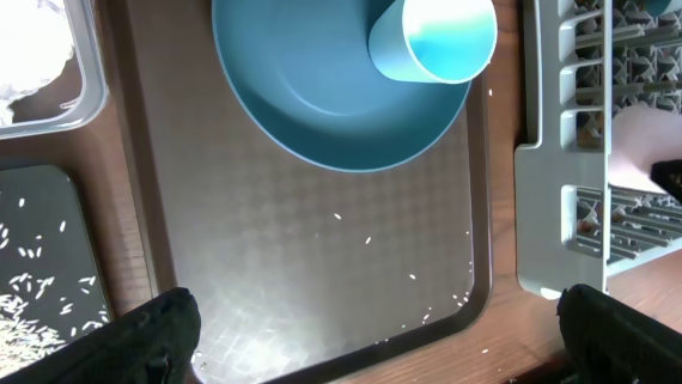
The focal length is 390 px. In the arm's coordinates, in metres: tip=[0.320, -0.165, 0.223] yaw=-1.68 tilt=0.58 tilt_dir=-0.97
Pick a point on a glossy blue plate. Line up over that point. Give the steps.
Glossy blue plate: at (299, 1)
Spot straight below the gripper: (242, 187)
Offset right in the image ≈ 0.044 m
Offset up in the image ≈ 0.145 m
Image right, in the arm's axes = (cos(yaw), sin(yaw)) = (cos(-1.68), sin(-1.68)) = (-0.109, -0.994)
Image up, in the arm's axes = (-sin(yaw), cos(yaw)) = (0.994, -0.109)
Move = offset right * image right + offset up * image up = 0.044 * (-0.109, -0.994) + 0.145 * (0.994, -0.109) = (0.139, -0.060) m
Target = tip + move = (0.320, -0.165) + (0.139, -0.060) = (0.459, -0.225) m
Length of the move = sqrt(0.139^2 + (-0.060)^2) = 0.151 m
Lined up already (within 0.02 m)? 0.151 >= 0.02, so no
